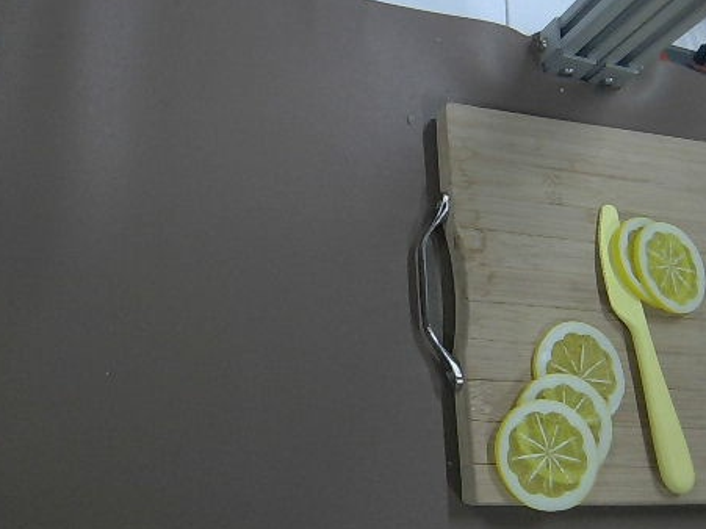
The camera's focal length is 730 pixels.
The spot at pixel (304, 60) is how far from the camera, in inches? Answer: 17.9 in
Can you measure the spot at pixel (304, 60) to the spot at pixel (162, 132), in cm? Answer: 10.6 cm
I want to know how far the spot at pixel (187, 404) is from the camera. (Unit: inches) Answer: 14.5 in
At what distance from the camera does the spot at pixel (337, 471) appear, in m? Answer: 0.386 m
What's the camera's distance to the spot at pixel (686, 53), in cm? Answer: 68.9 cm
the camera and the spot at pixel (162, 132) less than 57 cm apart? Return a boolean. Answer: true
